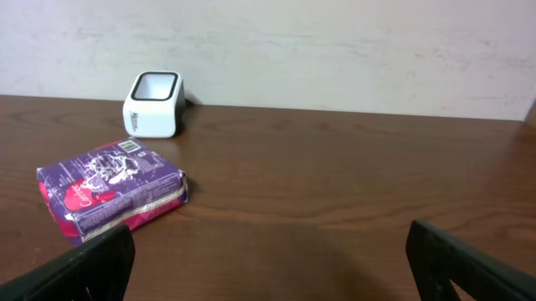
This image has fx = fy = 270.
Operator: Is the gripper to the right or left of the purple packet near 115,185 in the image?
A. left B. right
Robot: B
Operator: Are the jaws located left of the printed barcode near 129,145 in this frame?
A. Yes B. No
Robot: B
